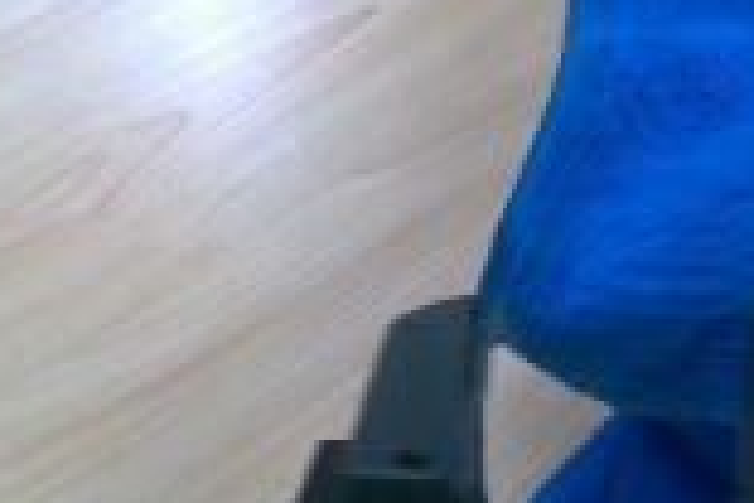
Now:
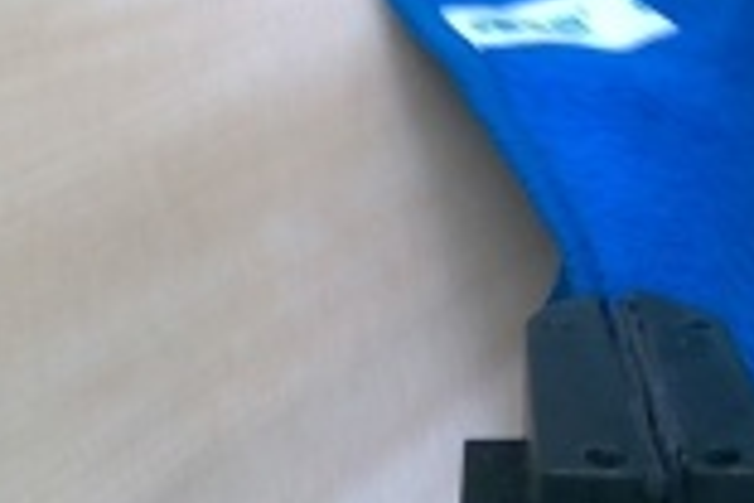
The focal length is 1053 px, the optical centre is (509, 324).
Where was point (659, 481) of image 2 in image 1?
on the gripper
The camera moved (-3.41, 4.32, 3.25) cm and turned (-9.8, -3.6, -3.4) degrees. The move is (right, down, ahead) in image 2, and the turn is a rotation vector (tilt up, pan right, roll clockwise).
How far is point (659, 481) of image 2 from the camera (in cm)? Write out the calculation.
Same point in image 1: it moves with the camera, so can't triangulate
Estimated depth ~ 8.1 cm
